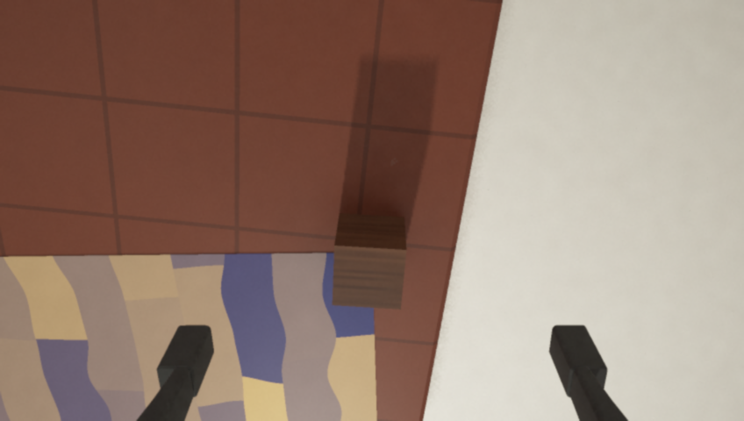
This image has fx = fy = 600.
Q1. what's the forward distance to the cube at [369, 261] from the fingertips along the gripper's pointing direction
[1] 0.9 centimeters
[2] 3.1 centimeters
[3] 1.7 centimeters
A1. 2

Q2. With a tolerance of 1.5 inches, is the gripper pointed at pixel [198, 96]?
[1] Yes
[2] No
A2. 2

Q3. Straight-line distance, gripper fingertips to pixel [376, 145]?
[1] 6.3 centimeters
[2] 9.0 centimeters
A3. 1

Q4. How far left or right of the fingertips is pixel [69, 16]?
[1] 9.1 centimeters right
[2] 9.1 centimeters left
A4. 2

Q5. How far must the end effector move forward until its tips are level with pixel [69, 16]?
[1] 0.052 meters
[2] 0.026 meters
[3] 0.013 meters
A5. 1

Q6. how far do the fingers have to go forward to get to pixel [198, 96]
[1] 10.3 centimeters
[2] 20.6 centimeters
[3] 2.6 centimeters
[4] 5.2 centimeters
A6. 4

